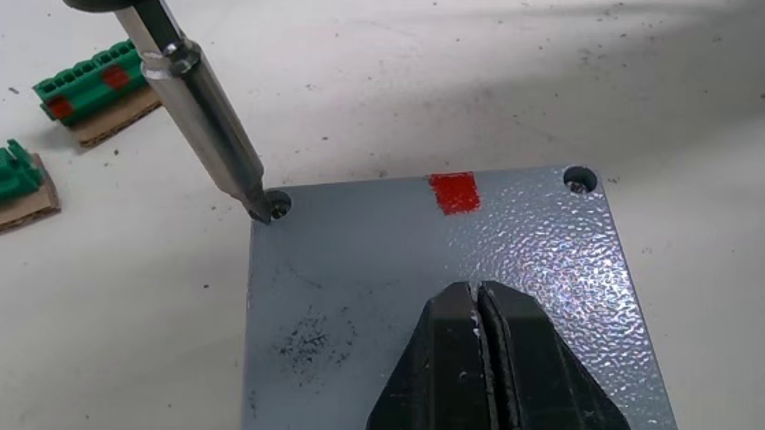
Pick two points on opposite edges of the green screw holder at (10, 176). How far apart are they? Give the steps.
Physical span ≈ 1.6 cm
Endpoints: (2, 147), (16, 196)
Span in pixels = √((16 - 2)² + (196 - 147)²) = 51 px
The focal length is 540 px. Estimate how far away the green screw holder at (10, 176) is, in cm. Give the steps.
Distance from the camera = focal length · physical span / span in pixels = 540 · 1.6 / 51 = 16.9 cm
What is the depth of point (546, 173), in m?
0.118
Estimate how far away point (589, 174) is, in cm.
11.8
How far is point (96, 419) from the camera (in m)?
0.147
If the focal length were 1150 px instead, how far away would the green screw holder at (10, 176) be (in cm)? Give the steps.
Distance from the camera = focal length · physical span / span in pixels = 1150 · 1.6 / 51 = 36.1 cm
